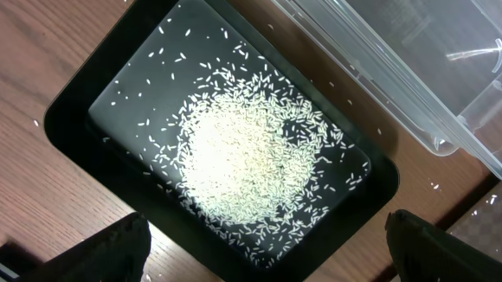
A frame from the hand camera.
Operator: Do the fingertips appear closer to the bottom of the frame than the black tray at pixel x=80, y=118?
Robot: Yes
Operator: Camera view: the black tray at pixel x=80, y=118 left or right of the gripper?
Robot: Left
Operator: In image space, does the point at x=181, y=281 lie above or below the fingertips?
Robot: Below
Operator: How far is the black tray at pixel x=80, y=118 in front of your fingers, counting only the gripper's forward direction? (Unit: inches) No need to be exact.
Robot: 7 inches
